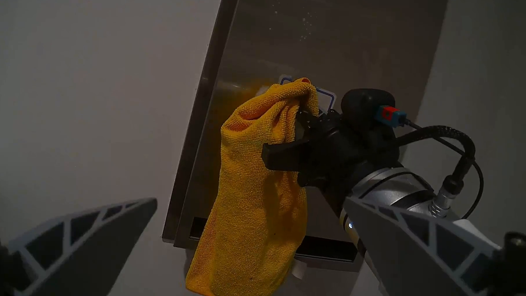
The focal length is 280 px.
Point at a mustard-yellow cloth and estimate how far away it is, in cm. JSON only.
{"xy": [254, 231], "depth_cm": 32.8}
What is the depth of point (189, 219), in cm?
38.2
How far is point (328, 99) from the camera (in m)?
0.383
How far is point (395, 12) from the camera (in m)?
0.378
